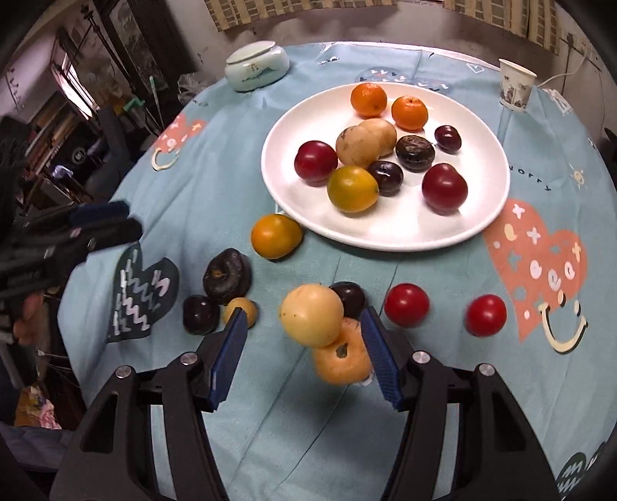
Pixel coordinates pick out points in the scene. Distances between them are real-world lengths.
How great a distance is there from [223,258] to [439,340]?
0.188 metres

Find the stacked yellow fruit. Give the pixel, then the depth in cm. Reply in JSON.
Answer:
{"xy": [311, 314], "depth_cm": 12.4}

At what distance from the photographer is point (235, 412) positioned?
15.2 centimetres

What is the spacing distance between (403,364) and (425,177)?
0.513 feet

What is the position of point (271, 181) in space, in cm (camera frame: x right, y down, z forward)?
(-3.1, -6.3, 20.5)

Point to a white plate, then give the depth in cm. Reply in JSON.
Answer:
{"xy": [293, 208], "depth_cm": 18.9}

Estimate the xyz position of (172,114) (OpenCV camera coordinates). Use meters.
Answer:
(-0.918, -0.951, 1.246)

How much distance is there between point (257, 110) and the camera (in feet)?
1.084

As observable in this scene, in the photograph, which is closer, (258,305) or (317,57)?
(258,305)

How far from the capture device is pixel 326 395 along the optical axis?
5.85 inches

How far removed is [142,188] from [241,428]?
0.369 meters

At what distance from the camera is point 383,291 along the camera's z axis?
17.0cm

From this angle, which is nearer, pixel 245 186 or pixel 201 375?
pixel 201 375

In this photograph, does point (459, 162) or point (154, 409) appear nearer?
point (154, 409)

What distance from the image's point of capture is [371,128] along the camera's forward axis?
0.659 ft

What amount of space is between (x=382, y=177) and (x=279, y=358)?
168mm

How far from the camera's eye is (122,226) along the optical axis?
11.7 cm

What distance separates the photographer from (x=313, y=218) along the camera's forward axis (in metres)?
0.194

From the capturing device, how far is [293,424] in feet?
0.464
